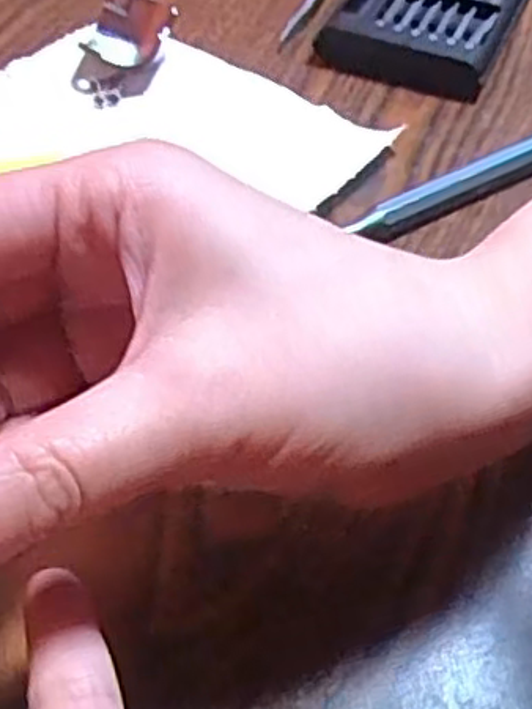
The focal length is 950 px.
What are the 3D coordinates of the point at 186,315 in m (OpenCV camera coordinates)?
(-0.013, -0.007, 0.163)

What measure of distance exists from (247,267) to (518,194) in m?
0.177

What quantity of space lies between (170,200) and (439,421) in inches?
2.42

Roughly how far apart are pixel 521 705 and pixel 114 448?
108mm

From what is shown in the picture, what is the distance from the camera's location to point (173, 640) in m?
0.211

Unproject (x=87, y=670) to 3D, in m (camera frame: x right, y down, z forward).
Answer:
(-0.030, 0.053, 0.166)

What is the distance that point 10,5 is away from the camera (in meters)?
0.389

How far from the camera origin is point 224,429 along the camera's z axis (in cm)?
15.6

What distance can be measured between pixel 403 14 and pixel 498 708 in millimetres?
260

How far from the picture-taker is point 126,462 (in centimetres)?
15.2

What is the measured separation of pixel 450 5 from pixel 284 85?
0.255 ft

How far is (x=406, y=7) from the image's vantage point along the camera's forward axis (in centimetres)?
36.4

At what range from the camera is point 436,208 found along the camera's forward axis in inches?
11.90

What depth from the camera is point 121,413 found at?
6.07 inches

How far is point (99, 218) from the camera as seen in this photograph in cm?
17.0

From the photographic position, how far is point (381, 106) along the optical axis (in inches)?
13.64

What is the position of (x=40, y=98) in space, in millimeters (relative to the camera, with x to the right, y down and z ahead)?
(-80, -91, 345)
